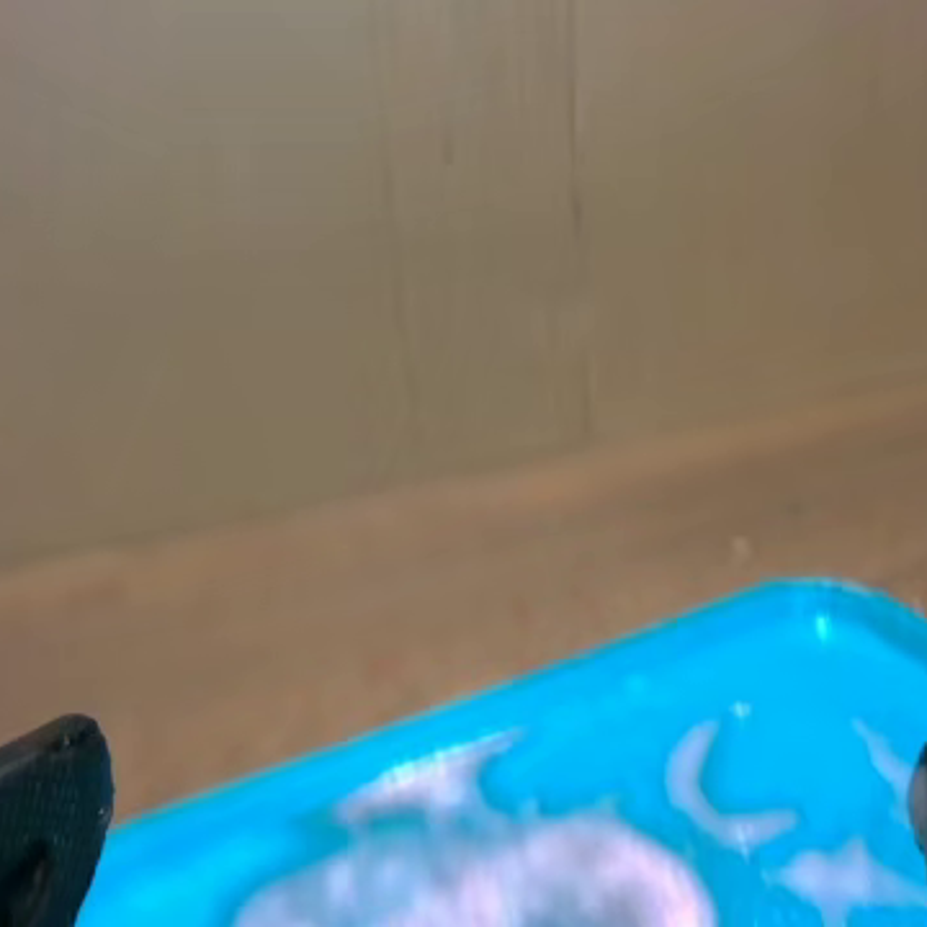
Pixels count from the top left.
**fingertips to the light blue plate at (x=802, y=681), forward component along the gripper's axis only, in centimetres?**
24.5

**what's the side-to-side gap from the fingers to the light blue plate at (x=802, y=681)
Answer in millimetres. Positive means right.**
138

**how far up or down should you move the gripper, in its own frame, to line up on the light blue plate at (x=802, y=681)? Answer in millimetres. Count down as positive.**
198

